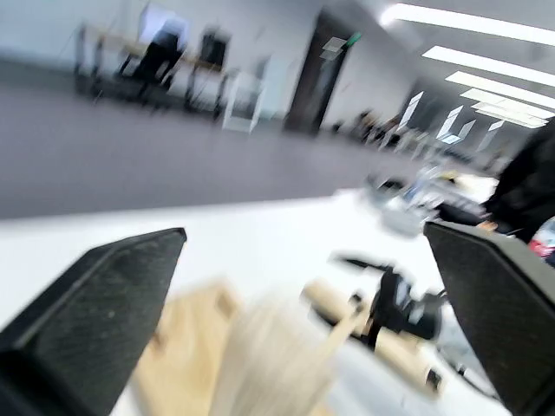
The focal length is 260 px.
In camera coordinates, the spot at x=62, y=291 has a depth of 0.047 m.
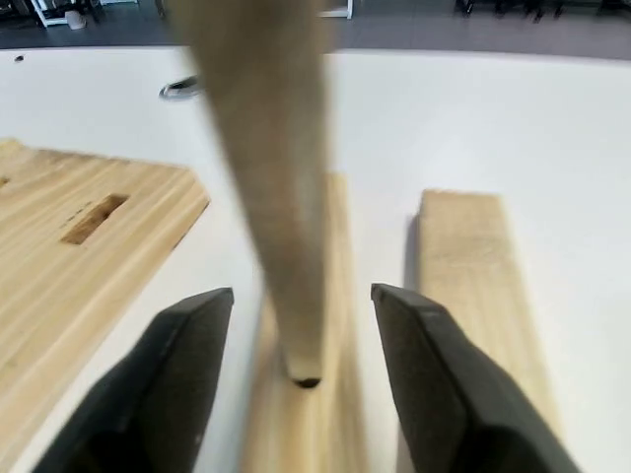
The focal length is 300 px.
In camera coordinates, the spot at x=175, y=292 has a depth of 0.162 m.
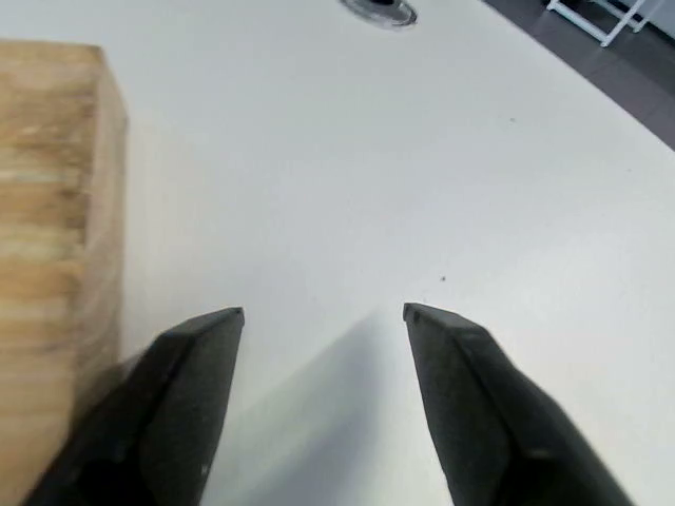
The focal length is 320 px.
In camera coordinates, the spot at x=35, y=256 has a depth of 0.079 m.
